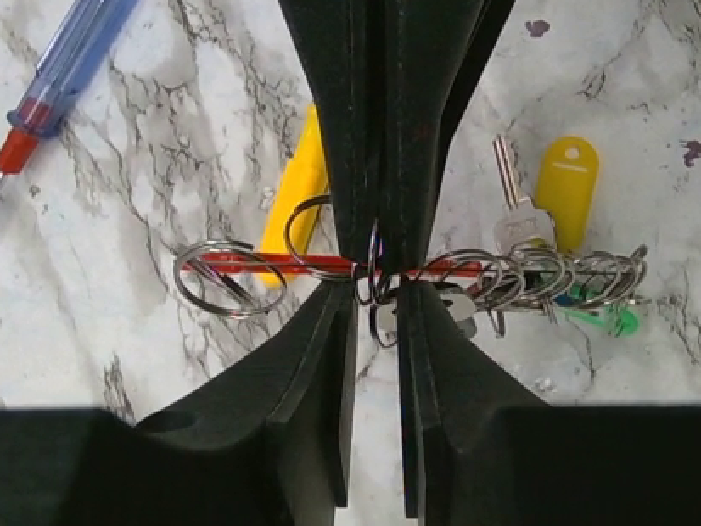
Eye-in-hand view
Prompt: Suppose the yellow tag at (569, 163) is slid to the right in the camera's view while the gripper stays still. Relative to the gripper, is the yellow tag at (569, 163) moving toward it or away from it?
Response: away from it

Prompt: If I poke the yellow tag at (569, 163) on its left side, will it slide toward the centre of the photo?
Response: no

